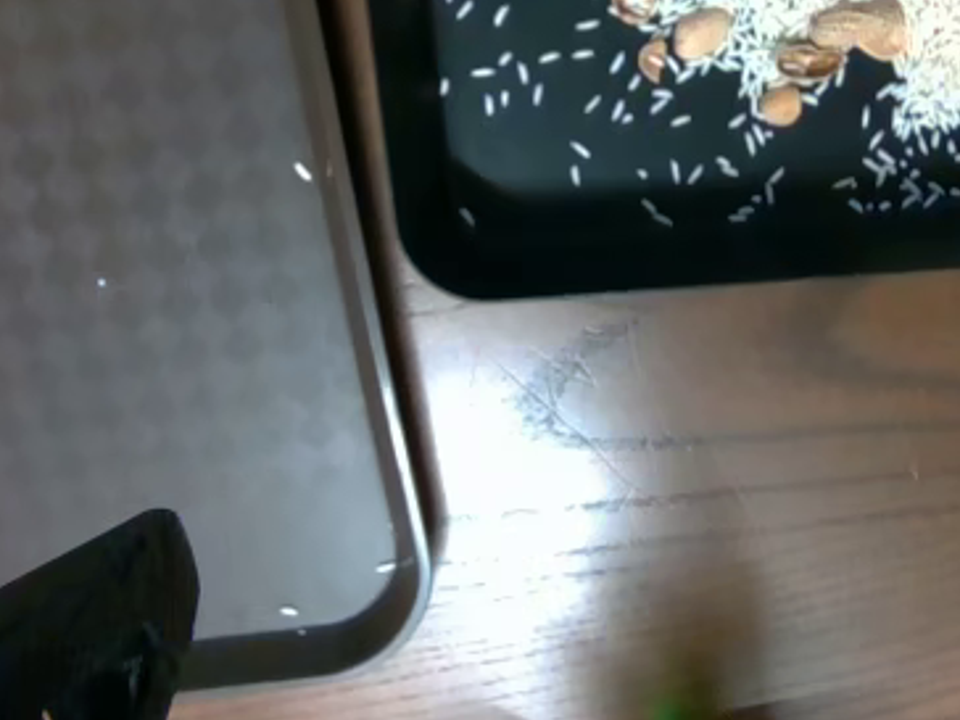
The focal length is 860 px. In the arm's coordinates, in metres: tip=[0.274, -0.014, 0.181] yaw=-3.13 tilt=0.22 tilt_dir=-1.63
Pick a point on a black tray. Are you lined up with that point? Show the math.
Black tray: at (510, 233)
Spot straight below the gripper: (592, 265)
Gap right in the image ≈ -0.027 m
Gap up in the image ≈ 0.006 m
Image right, in the arm's axes = (cos(yaw), sin(yaw)) = (cos(-3.13), sin(-3.13)) = (-1.000, -0.012)
Image up, in the arm's axes = (-sin(yaw), cos(yaw)) = (0.012, -1.000)
Move = gap right × image right + gap up × image up = -0.027 × (-1.000, -0.012) + 0.006 × (0.012, -1.000) = (0.027, -0.006) m
New position = tip + move = (0.274, -0.014) + (0.027, -0.006) = (0.301, -0.020) m
Distance to move = √(0.027² + (-0.006)²) = 0.028 m
Lined up (within 0.02 m)? 0.028 ≥ 0.02, so no
